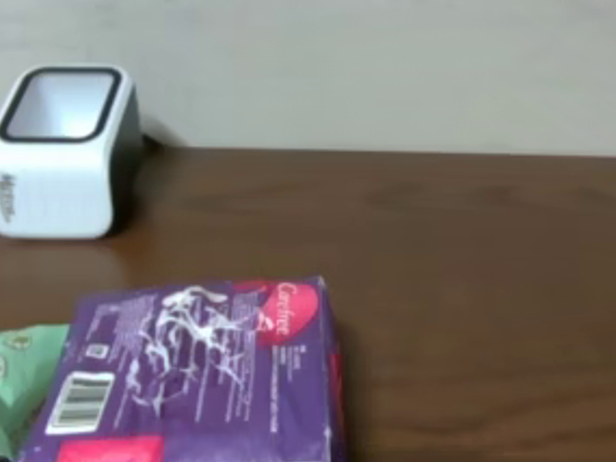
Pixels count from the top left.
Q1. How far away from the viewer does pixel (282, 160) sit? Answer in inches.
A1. 23.5 inches

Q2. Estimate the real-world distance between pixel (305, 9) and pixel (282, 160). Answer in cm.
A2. 12.3 centimeters

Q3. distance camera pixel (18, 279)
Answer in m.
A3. 0.451 meters

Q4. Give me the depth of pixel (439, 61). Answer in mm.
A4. 563 millimeters

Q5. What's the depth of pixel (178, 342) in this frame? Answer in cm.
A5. 29.6 centimeters

